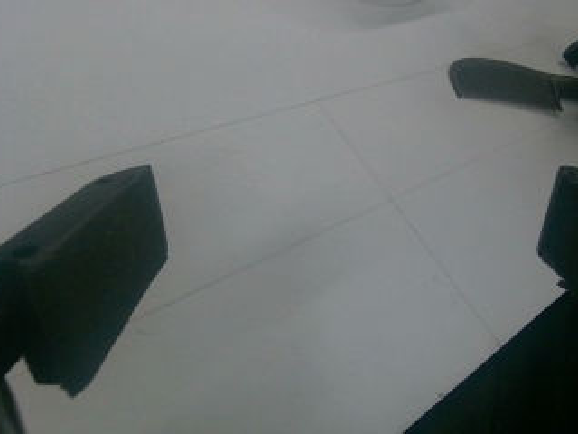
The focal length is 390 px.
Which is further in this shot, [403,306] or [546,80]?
[546,80]

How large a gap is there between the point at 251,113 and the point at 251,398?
0.574 ft

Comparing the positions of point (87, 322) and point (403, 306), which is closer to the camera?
point (87, 322)

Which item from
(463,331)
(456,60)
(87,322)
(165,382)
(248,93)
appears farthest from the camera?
(456,60)

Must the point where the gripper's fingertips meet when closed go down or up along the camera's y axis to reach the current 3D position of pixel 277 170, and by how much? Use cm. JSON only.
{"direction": "up", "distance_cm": 2.4}

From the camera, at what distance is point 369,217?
0.240m

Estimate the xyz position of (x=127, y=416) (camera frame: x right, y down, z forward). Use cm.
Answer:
(-6.5, 8.2, 16.6)

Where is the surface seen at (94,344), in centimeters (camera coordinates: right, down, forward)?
(-3.3, 2.2, 7.1)

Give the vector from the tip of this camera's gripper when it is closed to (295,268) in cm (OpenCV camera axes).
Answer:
(-1.1, 3.2, 10.7)

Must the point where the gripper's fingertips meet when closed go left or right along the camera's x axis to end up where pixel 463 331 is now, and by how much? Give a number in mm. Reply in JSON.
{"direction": "right", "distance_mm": 83}

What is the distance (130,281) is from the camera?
0.081 meters

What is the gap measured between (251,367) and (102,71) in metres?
0.205

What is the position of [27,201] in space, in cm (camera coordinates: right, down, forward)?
(-12.8, -0.8, 20.6)

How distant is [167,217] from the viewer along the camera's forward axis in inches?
8.46

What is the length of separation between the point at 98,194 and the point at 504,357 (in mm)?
222

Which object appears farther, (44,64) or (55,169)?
(44,64)

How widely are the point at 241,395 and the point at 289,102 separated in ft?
0.625

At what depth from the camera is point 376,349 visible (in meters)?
0.199

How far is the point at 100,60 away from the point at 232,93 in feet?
0.276

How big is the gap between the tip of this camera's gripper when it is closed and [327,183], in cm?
14.2

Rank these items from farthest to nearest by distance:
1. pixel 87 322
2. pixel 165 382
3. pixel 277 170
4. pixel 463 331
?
pixel 277 170
pixel 463 331
pixel 165 382
pixel 87 322

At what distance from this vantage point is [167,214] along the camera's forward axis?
21.6 centimetres

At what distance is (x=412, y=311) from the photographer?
213 mm

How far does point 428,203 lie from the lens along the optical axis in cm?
25.6

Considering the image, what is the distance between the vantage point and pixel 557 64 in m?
0.383

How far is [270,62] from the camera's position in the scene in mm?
295

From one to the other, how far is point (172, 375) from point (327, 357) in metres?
0.072
